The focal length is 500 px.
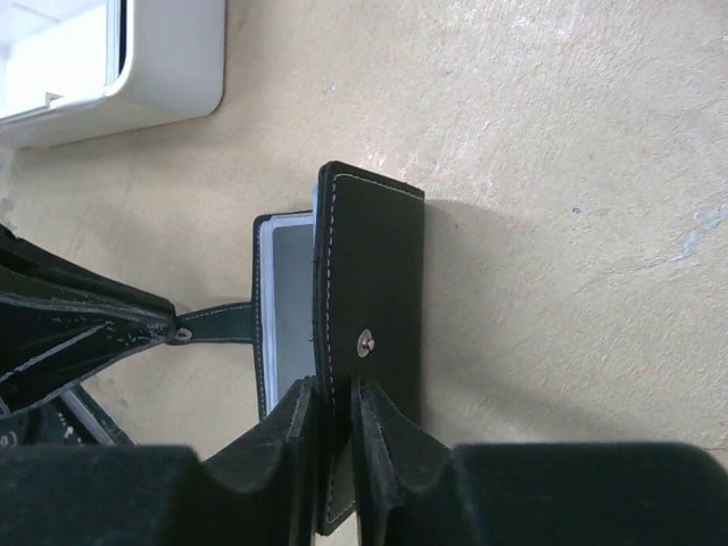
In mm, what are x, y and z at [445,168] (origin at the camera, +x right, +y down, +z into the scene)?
(31, -40, 192)

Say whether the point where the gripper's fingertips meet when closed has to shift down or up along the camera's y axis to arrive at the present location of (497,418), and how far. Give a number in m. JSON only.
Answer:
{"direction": "down", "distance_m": 0.025}

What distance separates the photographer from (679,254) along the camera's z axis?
15.2 cm

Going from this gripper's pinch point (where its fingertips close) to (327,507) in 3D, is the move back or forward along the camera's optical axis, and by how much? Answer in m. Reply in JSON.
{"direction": "back", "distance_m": 0.021}

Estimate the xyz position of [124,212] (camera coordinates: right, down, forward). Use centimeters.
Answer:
(-15.2, -3.8, 30.6)

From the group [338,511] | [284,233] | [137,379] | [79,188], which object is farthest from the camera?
[79,188]

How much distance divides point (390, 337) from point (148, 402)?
0.661ft

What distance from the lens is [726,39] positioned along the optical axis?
0.15m

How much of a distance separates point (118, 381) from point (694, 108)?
1.074 feet

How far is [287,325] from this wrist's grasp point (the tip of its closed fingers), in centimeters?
7.0

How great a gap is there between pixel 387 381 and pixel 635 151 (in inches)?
4.21

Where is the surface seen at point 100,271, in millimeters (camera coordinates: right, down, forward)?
(-176, -1, 321)

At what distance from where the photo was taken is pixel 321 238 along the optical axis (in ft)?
0.43

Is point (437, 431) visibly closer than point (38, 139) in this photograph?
Yes

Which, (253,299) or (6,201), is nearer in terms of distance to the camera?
(253,299)

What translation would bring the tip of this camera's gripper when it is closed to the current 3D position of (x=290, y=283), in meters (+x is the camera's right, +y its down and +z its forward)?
(-0.024, -0.024, 0.063)

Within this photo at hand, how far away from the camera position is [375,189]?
153 mm

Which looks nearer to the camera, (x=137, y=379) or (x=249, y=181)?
(x=249, y=181)

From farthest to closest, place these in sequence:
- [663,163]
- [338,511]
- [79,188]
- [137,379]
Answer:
[79,188] > [137,379] > [663,163] > [338,511]

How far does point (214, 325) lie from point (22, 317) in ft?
0.28

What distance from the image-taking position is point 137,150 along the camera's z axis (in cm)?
29.8

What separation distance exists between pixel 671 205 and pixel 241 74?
0.20m

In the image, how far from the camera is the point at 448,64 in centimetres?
19.0

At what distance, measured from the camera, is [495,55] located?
0.18m

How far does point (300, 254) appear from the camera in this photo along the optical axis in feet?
0.68

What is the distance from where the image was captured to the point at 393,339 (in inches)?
6.51
